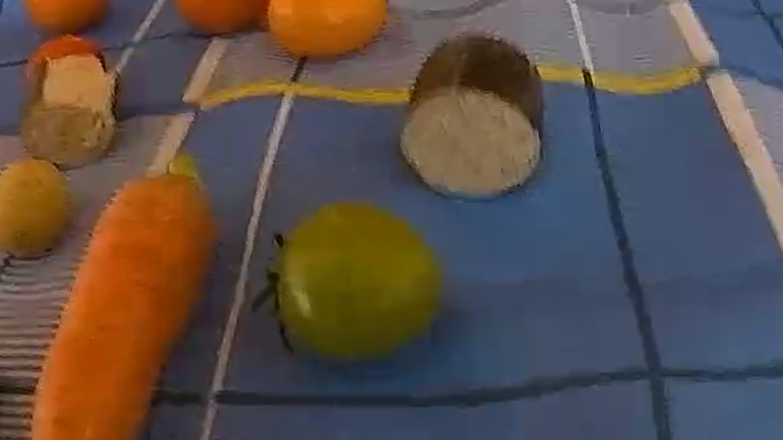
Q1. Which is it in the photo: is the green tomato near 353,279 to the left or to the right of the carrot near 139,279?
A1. Right.

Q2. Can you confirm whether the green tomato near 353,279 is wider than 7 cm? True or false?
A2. False.

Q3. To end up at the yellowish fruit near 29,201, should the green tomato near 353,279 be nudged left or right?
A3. Left.

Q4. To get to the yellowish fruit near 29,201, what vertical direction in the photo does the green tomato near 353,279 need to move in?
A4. Up.

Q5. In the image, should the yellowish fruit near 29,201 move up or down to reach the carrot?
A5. Down.

